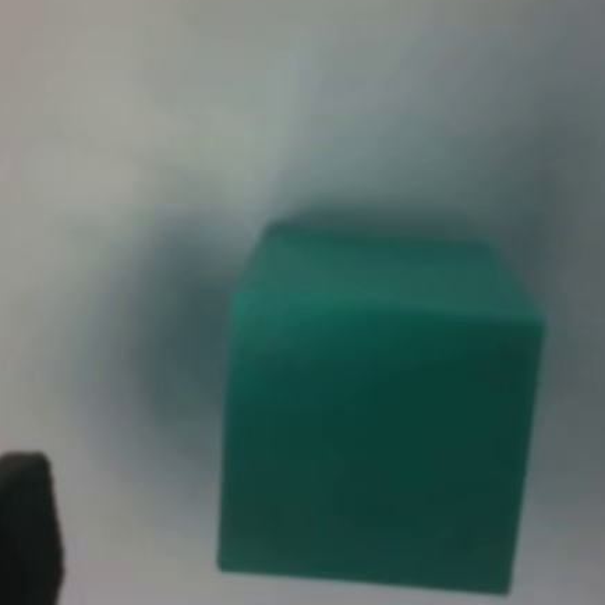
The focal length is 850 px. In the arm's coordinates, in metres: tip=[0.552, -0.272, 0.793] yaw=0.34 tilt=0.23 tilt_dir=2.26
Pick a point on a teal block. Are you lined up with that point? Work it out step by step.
Teal block: at (379, 410)
Going straight down, the gripper lands at: (331, 482)
Error right in the image ~ 0.006 m
Error up in the image ~ 0.015 m
Image right, in the arm's axes = (cos(yaw), sin(yaw)) = (cos(0.34), sin(0.34)) = (0.943, 0.333)
Image up, in the arm's axes = (-sin(yaw), cos(yaw)) = (-0.333, 0.943)
Move = error right * image right + error up * image up = 0.006 * (0.943, 0.333) + 0.015 * (-0.333, 0.943) = (0.001, 0.016) m
New position = tip + move = (0.552, -0.272) + (0.001, 0.016) = (0.553, -0.256) m
Distance to move = sqrt(0.001**2 + 0.016**2) = 0.016 m
Lined up (within 0.02 m)? 0.016 < 0.02, so yes
